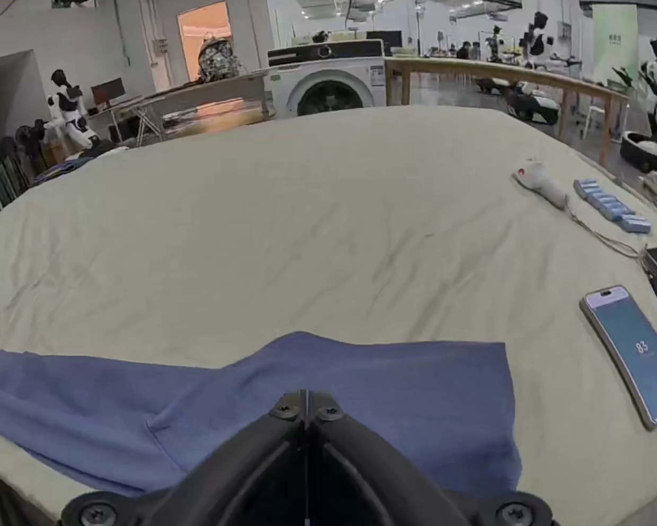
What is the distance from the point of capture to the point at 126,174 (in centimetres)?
71.8

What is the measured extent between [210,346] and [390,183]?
1.193 ft

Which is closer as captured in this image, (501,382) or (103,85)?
(501,382)

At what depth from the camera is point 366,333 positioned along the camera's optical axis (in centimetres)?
25.3

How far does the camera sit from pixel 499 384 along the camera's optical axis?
18.3cm

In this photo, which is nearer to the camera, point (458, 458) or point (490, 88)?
point (458, 458)

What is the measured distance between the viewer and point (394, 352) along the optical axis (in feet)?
0.720

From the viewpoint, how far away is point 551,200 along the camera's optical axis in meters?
0.388

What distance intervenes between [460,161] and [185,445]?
1.971 ft

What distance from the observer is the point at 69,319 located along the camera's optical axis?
0.934 ft

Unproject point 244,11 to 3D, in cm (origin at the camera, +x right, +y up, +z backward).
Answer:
(-158.3, 504.3, -450.5)

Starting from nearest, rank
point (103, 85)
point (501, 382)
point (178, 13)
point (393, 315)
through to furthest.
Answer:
point (501, 382)
point (393, 315)
point (103, 85)
point (178, 13)

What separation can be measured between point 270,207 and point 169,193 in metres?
0.260

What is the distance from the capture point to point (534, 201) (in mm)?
397

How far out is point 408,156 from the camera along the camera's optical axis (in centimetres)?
56.8

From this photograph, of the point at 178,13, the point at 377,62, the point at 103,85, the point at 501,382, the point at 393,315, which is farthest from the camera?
the point at 178,13

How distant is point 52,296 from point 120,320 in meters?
0.180

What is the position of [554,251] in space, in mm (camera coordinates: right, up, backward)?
(276, 13, -303)

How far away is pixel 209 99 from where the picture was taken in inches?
59.15

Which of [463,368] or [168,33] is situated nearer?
[463,368]

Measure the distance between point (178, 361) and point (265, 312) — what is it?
9.5 centimetres

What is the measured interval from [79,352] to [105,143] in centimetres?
421.0

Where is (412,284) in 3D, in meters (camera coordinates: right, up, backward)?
(0.084, -0.021, -0.293)
